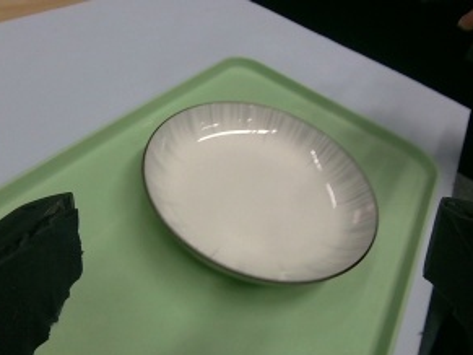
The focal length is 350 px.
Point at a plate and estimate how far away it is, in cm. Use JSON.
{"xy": [260, 194], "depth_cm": 29.0}
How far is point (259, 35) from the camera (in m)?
0.51
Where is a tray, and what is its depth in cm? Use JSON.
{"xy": [168, 326], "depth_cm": 21.1}
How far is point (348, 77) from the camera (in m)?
0.48
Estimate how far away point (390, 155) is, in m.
0.38
